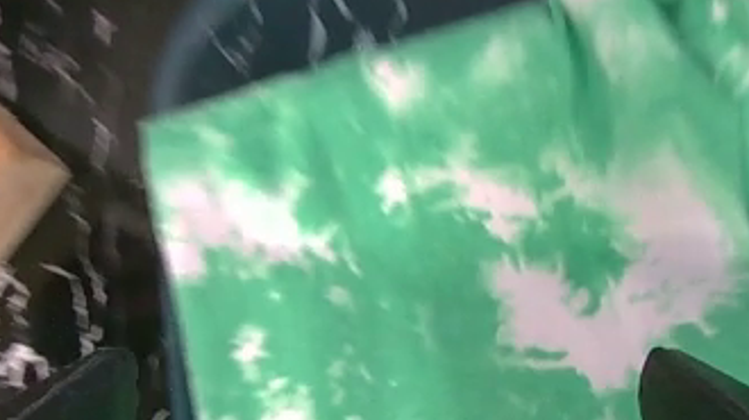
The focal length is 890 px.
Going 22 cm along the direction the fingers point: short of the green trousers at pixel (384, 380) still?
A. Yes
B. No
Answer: B
